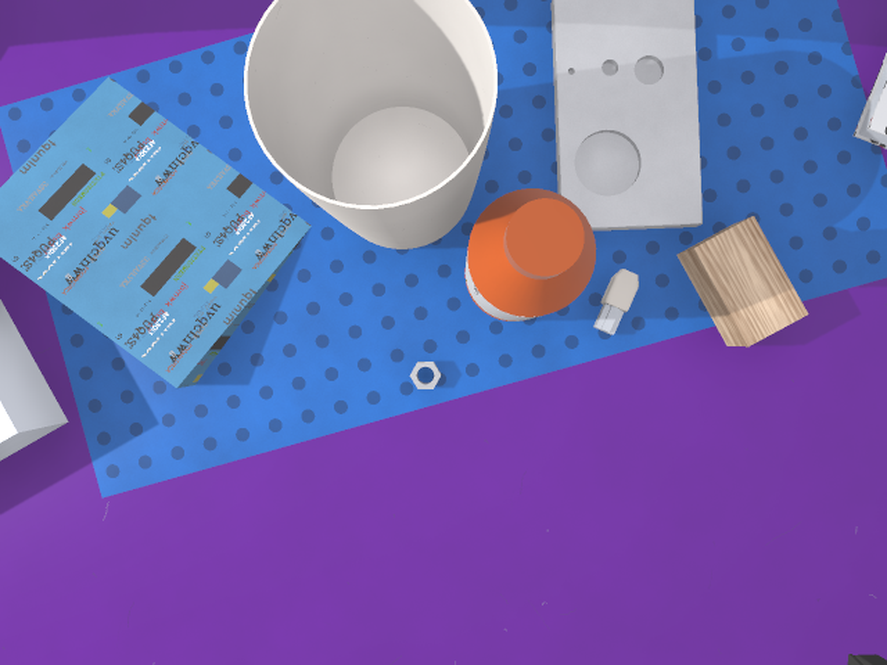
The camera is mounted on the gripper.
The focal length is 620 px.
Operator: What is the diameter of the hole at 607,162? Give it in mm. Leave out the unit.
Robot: 39
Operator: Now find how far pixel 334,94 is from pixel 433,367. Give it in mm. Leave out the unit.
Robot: 160
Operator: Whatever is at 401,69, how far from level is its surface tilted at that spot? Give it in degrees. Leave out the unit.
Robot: 88
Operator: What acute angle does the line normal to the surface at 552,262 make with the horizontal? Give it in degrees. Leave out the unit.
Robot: 90
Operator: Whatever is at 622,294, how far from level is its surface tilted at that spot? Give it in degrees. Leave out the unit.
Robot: 1
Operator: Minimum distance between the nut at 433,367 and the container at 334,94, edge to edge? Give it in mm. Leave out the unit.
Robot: 68
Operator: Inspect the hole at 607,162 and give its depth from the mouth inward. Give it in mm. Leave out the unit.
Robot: 5
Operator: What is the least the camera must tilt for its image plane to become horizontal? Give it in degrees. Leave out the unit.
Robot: 1
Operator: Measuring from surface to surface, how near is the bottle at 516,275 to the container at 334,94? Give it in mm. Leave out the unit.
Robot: 12
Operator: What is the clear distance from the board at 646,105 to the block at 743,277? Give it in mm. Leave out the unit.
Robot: 9
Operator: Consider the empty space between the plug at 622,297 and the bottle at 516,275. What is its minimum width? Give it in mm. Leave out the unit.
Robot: 26
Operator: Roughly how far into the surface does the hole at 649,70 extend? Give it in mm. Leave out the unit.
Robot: 4
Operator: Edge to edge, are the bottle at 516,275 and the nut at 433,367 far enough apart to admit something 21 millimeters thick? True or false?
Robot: True.
